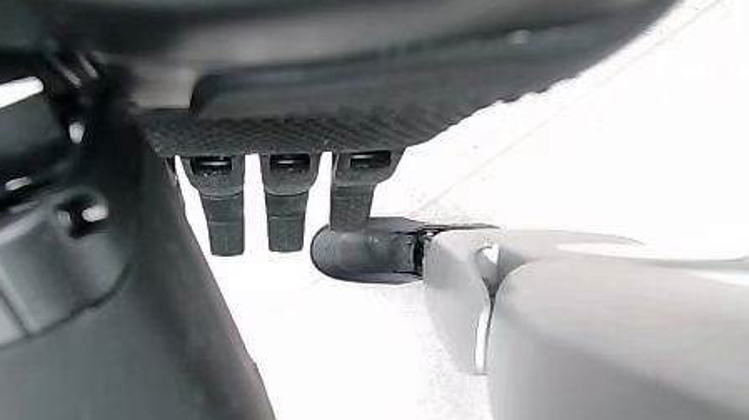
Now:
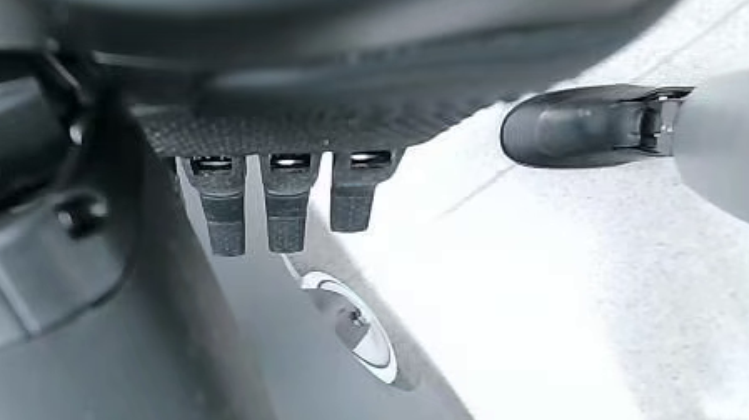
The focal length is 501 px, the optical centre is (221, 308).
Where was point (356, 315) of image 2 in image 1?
hidden
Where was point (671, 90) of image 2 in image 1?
[435, 228]
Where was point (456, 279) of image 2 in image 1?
[279, 376]
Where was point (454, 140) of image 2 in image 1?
hidden
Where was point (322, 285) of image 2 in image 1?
hidden
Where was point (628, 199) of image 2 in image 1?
[413, 311]
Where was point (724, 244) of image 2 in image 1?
[487, 352]
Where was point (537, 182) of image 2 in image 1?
[343, 292]
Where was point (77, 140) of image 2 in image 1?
on the gripper
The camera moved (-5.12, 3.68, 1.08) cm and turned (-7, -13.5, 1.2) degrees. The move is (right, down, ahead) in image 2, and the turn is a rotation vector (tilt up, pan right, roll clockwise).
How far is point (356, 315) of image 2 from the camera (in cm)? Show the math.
Match in image 1: hidden, so can't triangulate
Depth by eye: about 56.4 cm
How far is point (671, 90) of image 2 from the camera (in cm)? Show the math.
Match in image 1: (435, 228)
Lens distortion: small
Corrected for the turn = (435, 228) rotated by (7, 13.5, -1.2) degrees = (601, 140)
Shift in x = 601 - 671 = -70 px
Pixels from centre = 601 - 221 = 380 px
Depth = (focal length * move right - pixels from centre * move ahead) / shift = (501 * (-5.12) - 380 * 1.08) / (-70) = (-2565.12 - 410.4) / (-70) = -2975.52 / (-70) = 42.5 cm
